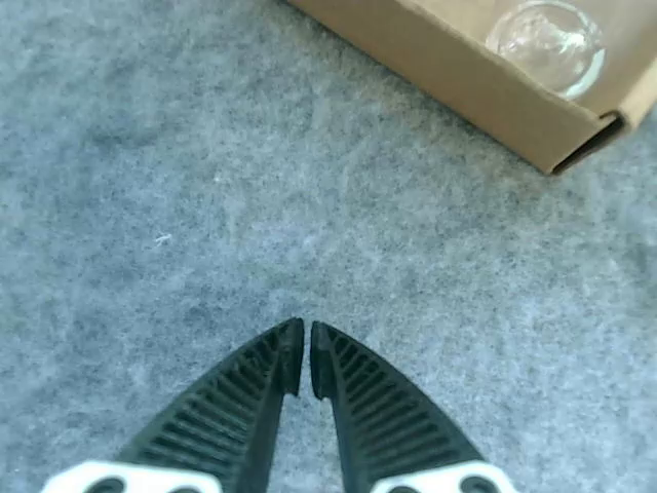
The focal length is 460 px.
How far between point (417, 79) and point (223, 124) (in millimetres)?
66

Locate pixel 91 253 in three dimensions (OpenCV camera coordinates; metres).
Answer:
(-0.082, 0.002, 0.153)

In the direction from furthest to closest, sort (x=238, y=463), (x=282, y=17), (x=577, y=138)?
(x=282, y=17), (x=577, y=138), (x=238, y=463)

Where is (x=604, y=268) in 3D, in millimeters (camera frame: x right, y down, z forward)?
(79, 6, 140)

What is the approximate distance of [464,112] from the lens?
0.479ft

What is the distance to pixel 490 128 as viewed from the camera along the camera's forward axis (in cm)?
14.4

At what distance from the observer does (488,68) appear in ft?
0.389

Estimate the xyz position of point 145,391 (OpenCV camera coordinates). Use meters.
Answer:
(-0.060, 0.045, 0.143)

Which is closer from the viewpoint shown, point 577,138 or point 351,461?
point 351,461

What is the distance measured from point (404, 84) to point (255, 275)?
80mm

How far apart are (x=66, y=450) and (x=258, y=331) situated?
68 millimetres

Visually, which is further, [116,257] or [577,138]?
[116,257]

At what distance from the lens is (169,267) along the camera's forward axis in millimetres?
150

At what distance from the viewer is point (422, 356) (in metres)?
0.140

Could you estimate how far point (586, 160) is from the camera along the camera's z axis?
5.75 inches

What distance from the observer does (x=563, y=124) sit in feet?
0.386

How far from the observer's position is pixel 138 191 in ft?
0.511

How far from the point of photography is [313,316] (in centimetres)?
14.4

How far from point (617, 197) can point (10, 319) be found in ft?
0.643

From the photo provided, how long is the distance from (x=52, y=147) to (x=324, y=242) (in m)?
0.101

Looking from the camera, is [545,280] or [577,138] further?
[545,280]

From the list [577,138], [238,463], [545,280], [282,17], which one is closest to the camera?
[238,463]

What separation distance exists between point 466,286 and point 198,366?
8.6cm
